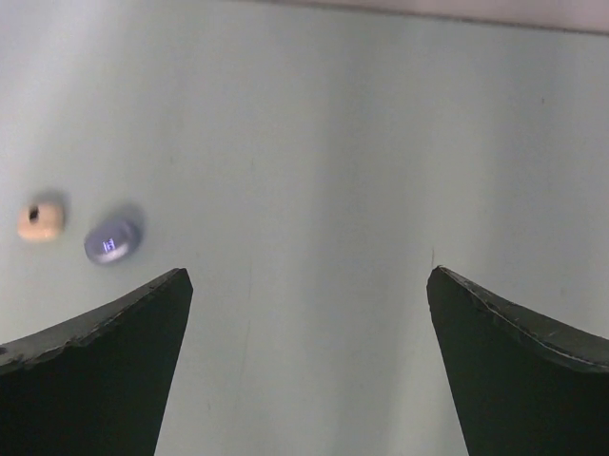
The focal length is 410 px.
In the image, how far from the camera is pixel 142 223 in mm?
499

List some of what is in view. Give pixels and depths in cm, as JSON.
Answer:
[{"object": "cream case", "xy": [42, 218], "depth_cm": 48.9}]

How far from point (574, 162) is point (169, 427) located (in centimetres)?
54.0

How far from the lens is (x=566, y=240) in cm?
44.3

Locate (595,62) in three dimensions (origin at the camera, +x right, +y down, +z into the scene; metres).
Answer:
(0.354, -0.202, 0.489)

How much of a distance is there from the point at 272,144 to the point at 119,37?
28.1 cm

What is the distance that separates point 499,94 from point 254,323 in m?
0.399

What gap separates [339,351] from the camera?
0.440 meters

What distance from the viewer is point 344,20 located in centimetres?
53.9

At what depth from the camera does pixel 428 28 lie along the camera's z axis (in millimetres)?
523

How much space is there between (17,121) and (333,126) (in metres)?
0.428

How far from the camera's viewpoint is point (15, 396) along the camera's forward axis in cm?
6.2

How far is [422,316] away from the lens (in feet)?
1.442

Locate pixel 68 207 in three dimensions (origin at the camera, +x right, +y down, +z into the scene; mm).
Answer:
(-296, -26, 515)

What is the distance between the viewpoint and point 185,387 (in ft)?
1.467

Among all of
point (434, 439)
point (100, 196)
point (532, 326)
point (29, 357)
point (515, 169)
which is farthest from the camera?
point (100, 196)

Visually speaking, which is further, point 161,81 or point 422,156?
point 161,81

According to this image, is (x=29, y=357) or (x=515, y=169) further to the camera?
(x=515, y=169)
